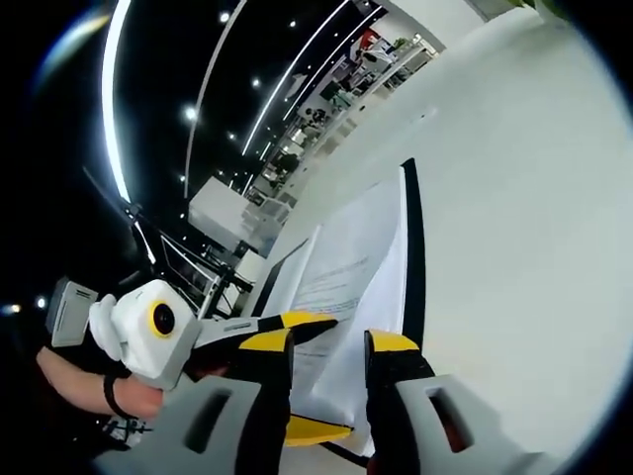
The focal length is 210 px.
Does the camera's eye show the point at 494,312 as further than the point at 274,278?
No

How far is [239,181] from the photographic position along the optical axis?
4.914 meters

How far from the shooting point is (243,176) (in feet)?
16.168

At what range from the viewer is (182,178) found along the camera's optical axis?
3425mm

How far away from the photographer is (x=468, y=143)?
160 mm

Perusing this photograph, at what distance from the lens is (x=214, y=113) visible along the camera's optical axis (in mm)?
3088

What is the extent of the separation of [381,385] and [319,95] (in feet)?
19.523

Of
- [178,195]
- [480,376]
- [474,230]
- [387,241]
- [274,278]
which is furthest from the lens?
[178,195]

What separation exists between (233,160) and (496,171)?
18.430ft

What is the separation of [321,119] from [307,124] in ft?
1.323

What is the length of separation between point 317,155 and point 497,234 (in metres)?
2.844

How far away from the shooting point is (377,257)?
7.45 inches

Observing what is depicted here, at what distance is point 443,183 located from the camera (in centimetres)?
17.0

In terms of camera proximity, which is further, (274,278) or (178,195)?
(178,195)

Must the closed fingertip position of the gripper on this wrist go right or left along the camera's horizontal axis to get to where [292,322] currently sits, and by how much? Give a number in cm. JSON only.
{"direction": "left", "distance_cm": 3.2}

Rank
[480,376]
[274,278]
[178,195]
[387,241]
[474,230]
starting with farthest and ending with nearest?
[178,195] → [274,278] → [387,241] → [474,230] → [480,376]

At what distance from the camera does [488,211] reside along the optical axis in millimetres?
112

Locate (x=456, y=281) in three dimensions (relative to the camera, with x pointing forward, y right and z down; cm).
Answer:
(11.1, 8.3, 2.5)

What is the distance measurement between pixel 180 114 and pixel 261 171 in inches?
113.29

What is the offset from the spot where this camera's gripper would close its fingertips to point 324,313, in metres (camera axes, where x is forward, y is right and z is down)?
(0.081, -0.003, 0.011)

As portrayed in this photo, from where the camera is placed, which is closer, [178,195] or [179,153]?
[179,153]

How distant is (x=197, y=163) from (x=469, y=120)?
4.858 meters

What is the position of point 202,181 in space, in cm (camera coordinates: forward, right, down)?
(424.6, -291.9, -145.1)

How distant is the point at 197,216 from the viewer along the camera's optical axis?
4179 millimetres

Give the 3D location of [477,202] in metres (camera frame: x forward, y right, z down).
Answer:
(0.124, 0.115, -0.030)

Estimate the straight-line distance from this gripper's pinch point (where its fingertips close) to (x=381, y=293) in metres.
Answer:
0.053

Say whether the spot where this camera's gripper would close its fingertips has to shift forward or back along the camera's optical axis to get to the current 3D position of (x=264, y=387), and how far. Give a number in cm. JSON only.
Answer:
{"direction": "back", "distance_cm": 6.9}
